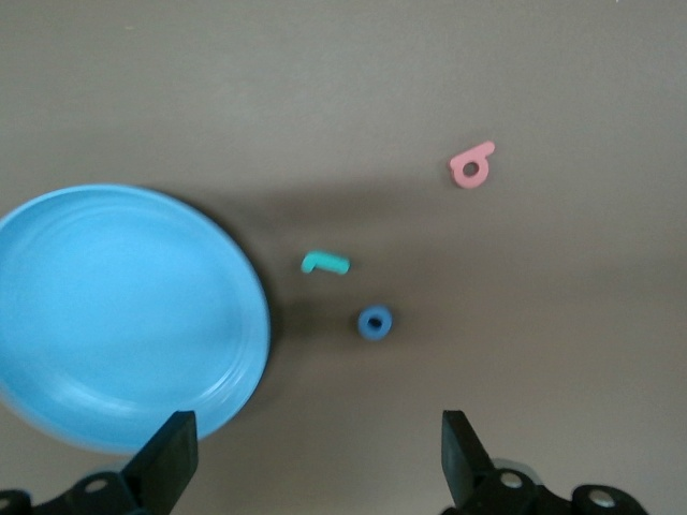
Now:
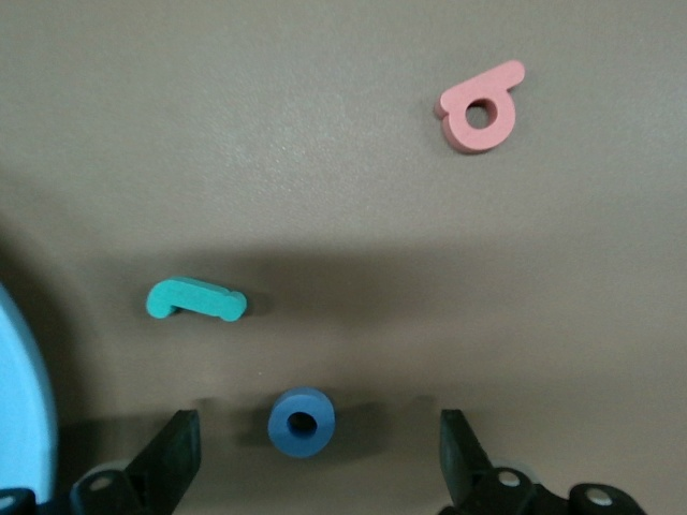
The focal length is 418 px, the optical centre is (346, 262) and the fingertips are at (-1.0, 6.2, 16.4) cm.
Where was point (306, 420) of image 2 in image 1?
[377, 322]
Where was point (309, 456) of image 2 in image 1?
[377, 340]
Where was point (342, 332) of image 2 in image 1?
[397, 278]
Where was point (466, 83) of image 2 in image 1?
[463, 153]
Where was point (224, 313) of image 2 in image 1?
[339, 270]
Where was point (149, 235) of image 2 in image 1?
[302, 230]
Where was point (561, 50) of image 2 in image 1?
[515, 134]
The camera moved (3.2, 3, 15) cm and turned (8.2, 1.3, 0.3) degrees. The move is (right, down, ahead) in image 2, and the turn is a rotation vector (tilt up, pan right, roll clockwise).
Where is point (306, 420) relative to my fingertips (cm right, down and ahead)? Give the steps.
Match in image 1: (377, 322)
Lens distortion: small
Corrected for the turn = (377, 322) rotated by (-8.2, -1.3, -0.3) degrees = (369, 384)
Parallax in x = 369 - 306 = 63 px
Pixels from centre = 369 - 346 = 23 px
Depth = (focal length × move right - pixels from centre × move ahead) / parallax = (418 × 3.2 - 23 × 15) / 63 = (1337.6 - 345) / 63 = 992.6 / 63 = 15.8 cm
Right of the camera = (x - centre x) × depth / focal length = (306 - 346) × 15.8 / 418 = -1.5 cm
Down from the camera = (y - centre y) × depth / focal length = (420 - 262) × 15.8 / 418 = 6.0 cm
Offset = (right, down, depth) - fingertips = (-1.5, 6.0, 15.8) - (-1.0, 6.2, 16.4) = (-0.5, -0.2, -0.6) cm
Between the fingers? yes
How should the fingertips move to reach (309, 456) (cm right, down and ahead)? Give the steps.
Match in image 1: (377, 340)
Lens distortion: small
Corrected for the turn = (377, 340) rotated by (-8.2, -1.3, -0.3) degrees = (369, 404)
Parallax in x = 369 - 309 = 60 px
Pixels from centre = 369 - 346 = 23 px
Depth = (focal length × move right - pixels from centre × move ahead) / parallax = (418 × 3.2 - 23 × 15) / 60 = (1337.6 - 345) / 60 = 992.6 / 60 = 16.5 cm
Right of the camera = (x - centre x) × depth / focal length = (309 - 346) × 16.5 / 418 = -1.5 cm
Down from the camera = (y - centre y) × depth / focal length = (456 - 262) × 16.5 / 418 = 7.7 cm
Offset = (right, down, depth) - fingertips = (-1.5, 7.7, 16.5) - (-1.0, 6.2, 16.4) = (-0.5, 1.5, 0.1) cm
Between the fingers? maybe
